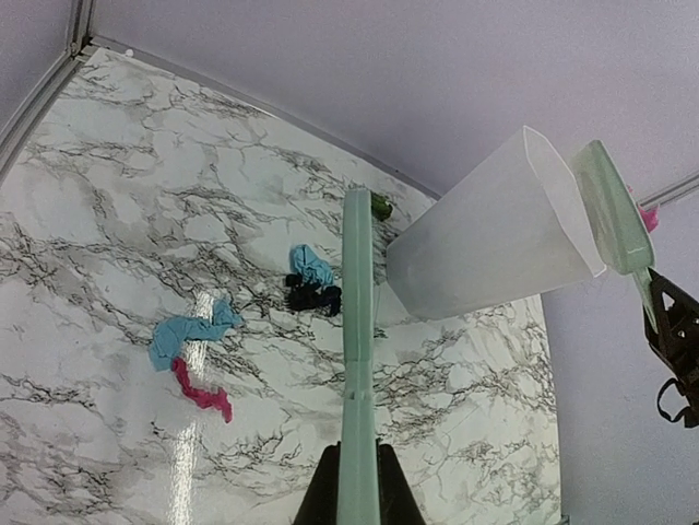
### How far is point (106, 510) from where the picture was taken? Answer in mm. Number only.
244

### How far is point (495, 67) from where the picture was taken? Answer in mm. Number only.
497

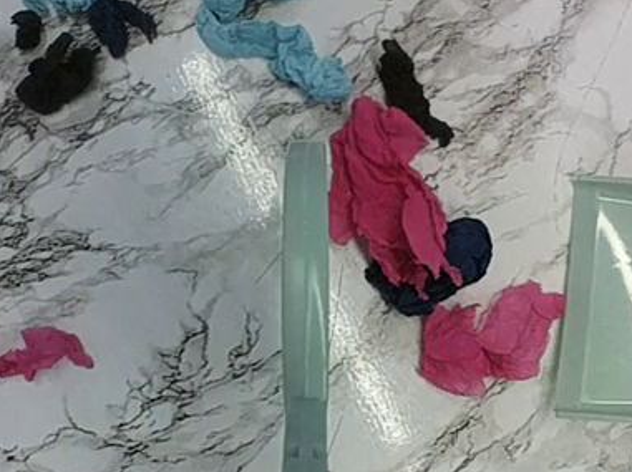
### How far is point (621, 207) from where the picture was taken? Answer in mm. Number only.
315

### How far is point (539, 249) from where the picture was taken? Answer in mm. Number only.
314

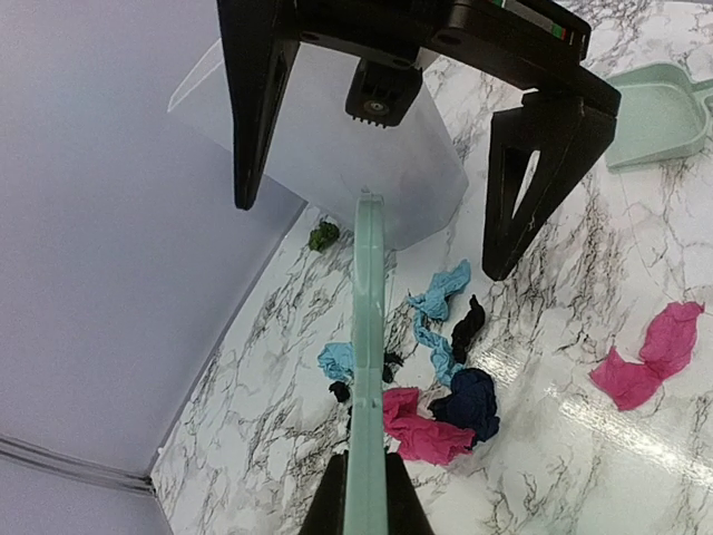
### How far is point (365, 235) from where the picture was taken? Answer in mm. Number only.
131

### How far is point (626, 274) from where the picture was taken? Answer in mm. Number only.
271

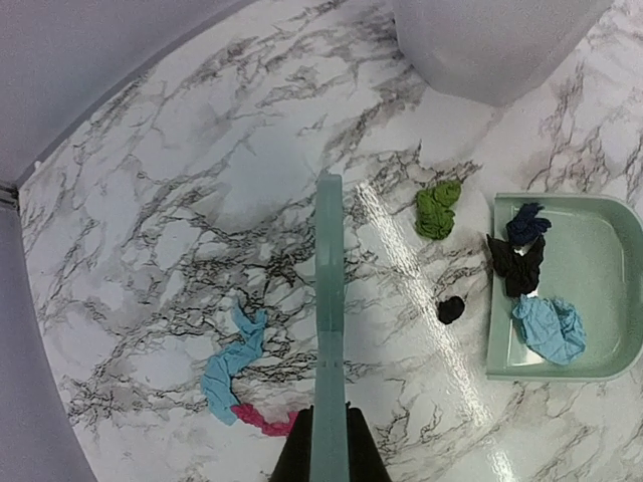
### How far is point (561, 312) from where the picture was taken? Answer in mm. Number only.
210

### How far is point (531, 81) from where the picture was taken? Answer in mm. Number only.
236

